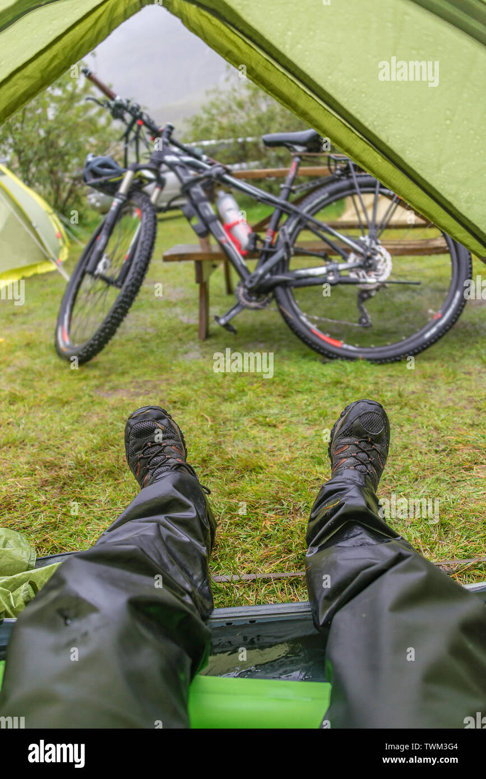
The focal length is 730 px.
Operator: For my lab report, what is the width of the bike cassette at (376, 269)?
A: 0.32 meters B: 0.15 meters
Robot: B: 0.15 meters
Operator: For my lab report, what is the width of the water bottle?
A: 0.15 meters B: 0.56 meters C: 0.08 meters D: 0.29 meters
Robot: C: 0.08 meters
Operator: wondering how long the water bottle is
A: 0.39 meters B: 0.25 meters C: 0.60 meters
Robot: B: 0.25 meters
Operator: Let me check the distance from the bike frame at (272, 231) to the bike cassette at (376, 269).
A: 0.22 meters B: 0.40 meters
Robot: B: 0.40 meters
